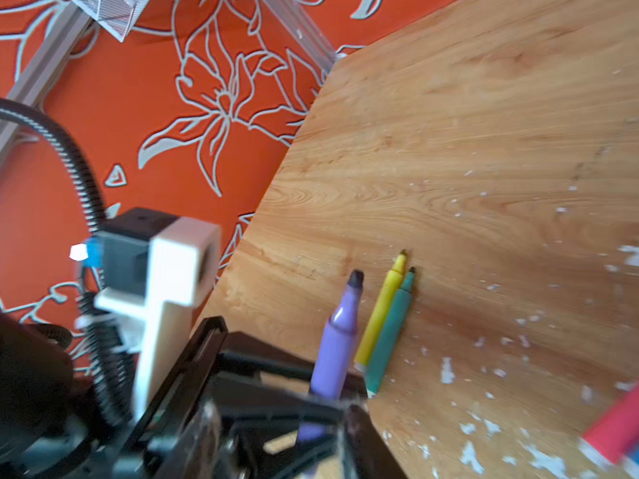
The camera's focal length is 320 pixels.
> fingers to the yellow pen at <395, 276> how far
25.8 centimeters.
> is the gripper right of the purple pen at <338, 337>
Nope.
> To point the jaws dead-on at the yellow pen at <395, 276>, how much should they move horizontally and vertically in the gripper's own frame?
Right: 12.1 centimeters, then down: 8.8 centimeters.
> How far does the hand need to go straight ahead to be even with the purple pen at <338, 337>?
4.5 centimeters.
